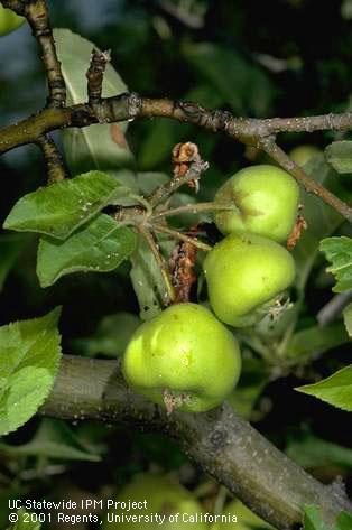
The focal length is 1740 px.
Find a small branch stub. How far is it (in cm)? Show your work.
Location: (96, 75)
Edge pixels: (91, 105), (100, 52)
Size in pixels = sqrt((100 - 91)^2 + (105 - 52)^2) = 54 px
Physical size: about 1.8 cm
Distance from the camera = focal length * physical size / size in pixels = 1740 * 1.8 / 54 = 58.0 cm
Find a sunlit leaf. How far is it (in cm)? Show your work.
Location: (94, 136)
Edge pixels: (68, 29), (103, 169)
Size in pixels = sqrt((103 - 68)^2 + (169 - 29)^2) = 144 px
Physical size: about 5.7 cm
Distance from the camera = focal length * physical size / size in pixels = 1740 * 5.7 / 144 = 68.9 cm
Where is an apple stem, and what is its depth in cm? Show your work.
Location: (193, 210)
Edge pixels: (150, 217), (232, 205)
Size in pixels = sqrt((232 - 150)^2 + (217 - 205)^2) = 83 px
Physical size: about 2.8 cm
Distance from the camera = focal length * physical size / size in pixels = 1740 * 2.8 / 83 = 58.7 cm
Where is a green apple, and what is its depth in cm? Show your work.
Location: (183, 359)
Edge pixels: (123, 355), (240, 364)
Size in pixels = sqrt((240 - 123)^2 + (364 - 355)^2) = 117 px
Physical size: about 3.9 cm
Distance from the camera = focal length * physical size / size in pixels = 1740 * 3.9 / 117 = 58.0 cm
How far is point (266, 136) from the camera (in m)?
0.567
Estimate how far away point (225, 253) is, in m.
0.581
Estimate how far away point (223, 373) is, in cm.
58.0
